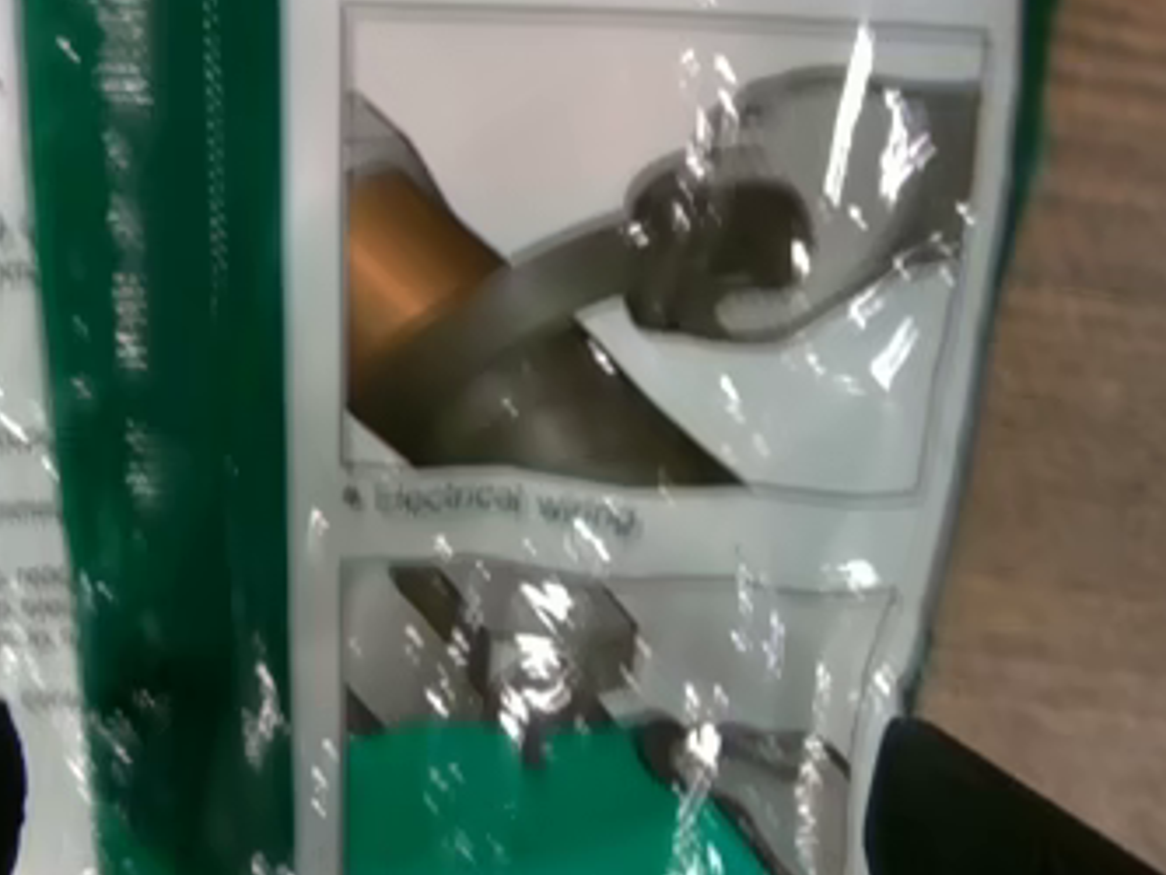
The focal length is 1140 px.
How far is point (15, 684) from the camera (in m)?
0.12
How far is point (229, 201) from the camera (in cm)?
10.0
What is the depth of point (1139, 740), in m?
0.12
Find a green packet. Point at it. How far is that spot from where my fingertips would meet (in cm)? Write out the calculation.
Where the fingertips would meet: at (441, 771), depth ≈ 9.5 cm
Green packet: at (537, 19), depth ≈ 9.6 cm
Ahead = object depth − fingertip depth = 9.6 − 9.5 = 0.1 cm
Right of the fingertips ≈ 0.8 cm
Down from the fingertips ≈ -6.3 cm
Distance = √(ahead² + right² + down²) = √(0.1² + 0.8² + (-6.3)²) = 6.4 cm
